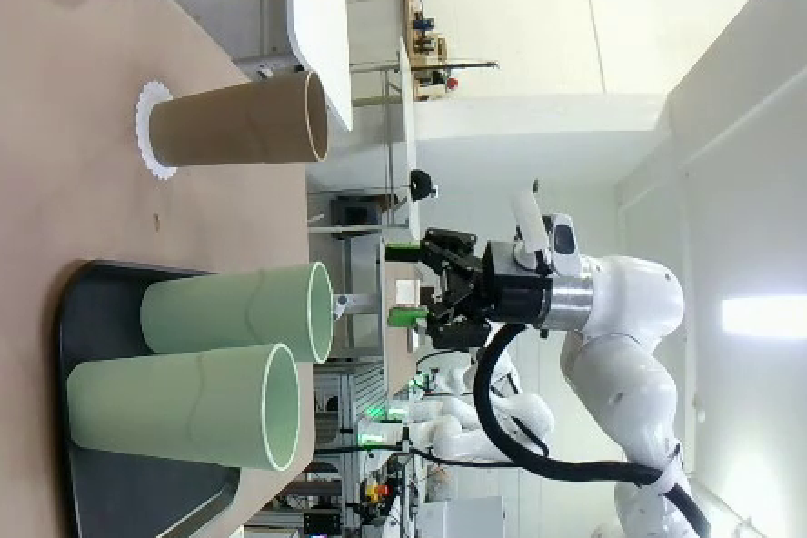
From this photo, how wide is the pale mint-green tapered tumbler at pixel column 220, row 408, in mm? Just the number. 70
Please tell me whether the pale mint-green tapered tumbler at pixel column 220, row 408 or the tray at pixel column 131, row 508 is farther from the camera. tray
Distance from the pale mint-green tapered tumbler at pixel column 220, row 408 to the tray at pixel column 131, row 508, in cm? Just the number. 19.3
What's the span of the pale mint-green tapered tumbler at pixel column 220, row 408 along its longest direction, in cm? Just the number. 17.0
